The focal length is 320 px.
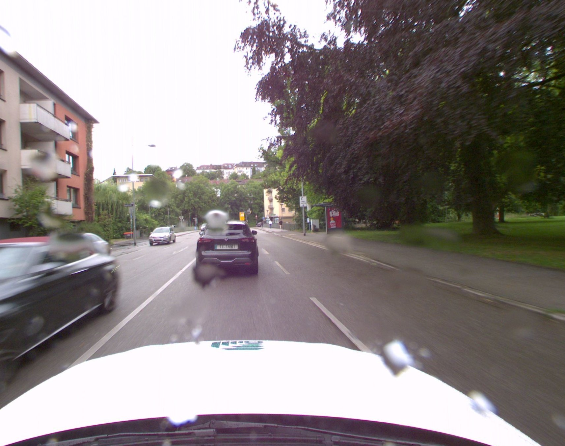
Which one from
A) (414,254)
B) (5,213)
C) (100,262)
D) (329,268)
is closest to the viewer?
(100,262)

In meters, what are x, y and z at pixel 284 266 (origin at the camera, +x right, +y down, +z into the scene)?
(-0.01, 1.44, 10.94)

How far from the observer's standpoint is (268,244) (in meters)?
20.8

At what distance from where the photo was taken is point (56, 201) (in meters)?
19.1

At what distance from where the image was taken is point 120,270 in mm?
5801

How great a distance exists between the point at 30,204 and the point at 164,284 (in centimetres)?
1360

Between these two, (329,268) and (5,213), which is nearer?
(329,268)

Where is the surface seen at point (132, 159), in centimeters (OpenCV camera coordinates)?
(-1335, -562, 2656)

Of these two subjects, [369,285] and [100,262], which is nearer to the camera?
[100,262]

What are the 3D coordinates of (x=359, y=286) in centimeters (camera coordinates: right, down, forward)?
(169, 143, 772)

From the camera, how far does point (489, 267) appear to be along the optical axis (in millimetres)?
9394

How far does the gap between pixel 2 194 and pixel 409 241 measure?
21.5m

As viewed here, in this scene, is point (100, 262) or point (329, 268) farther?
point (329, 268)

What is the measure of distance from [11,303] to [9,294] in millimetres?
99

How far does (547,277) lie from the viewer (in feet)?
26.3

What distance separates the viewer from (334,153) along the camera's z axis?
1626cm

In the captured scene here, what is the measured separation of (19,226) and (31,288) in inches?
748

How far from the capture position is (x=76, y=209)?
24.0 metres

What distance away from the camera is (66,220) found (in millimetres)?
22894

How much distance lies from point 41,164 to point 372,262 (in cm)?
1933

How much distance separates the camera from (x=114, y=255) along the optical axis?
5.79 meters

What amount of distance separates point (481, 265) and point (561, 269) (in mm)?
1514

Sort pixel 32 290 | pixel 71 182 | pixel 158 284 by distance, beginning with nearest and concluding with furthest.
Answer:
pixel 32 290 → pixel 158 284 → pixel 71 182
